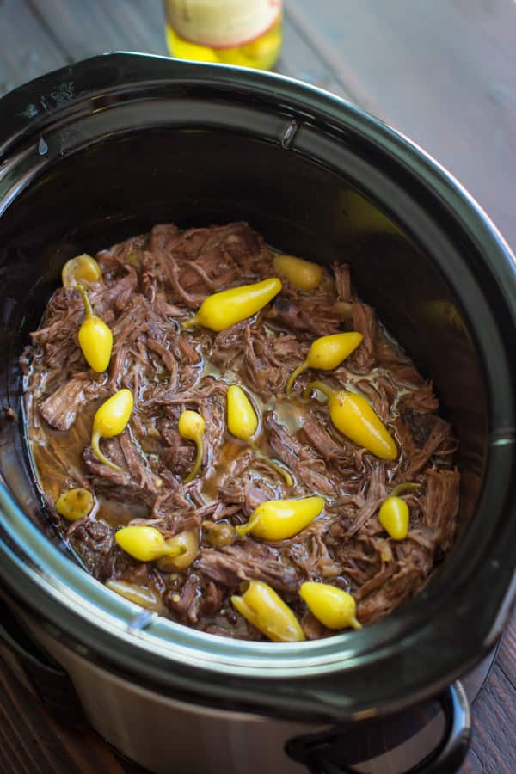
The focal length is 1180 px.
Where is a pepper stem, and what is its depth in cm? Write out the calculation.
Pixel: (196, 462)
Opposite edges: (187, 482), (201, 436)
Span in pixels = sqrt((201 - 187)^2 + (482 - 436)^2) = 48 px
True span: about 2.5 cm
Distance from the camera = focal length * true span / span in pixels = 1180 * 2.5 / 48 = 61.5 cm
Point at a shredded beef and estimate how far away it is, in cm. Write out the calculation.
Pixel: (227, 460)
Opposite edges: (48, 309), (433, 563)
Span in pixels = sqrt((433 - 48)^2 + (563 - 309)^2) = 461 px
True span: about 24.4 cm
Distance from the camera = focal length * true span / span in pixels = 1180 * 24.4 / 461 = 62.5 cm
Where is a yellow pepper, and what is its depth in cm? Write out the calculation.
Pixel: (248, 425)
Opposite edges: (228, 389), (287, 486)
Span in pixels = sqrt((287 - 228)^2 + (486 - 389)^2) = 114 px
True span: about 6.0 cm
Distance from the camera = focal length * true span / span in pixels = 1180 * 6.0 / 114 = 62.1 cm
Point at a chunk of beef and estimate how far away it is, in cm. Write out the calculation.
Pixel: (248, 566)
Opposite edges: (198, 559), (297, 573)
Span in pixels = sqrt((297 - 198)^2 + (573 - 559)^2) = 100 px
True span: about 4.9 cm
Distance from the camera = focal length * true span / span in pixels = 1180 * 4.9 / 100 = 57.8 cm
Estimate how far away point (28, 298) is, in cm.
64.3
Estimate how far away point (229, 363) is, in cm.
64.3
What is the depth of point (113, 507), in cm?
60.5
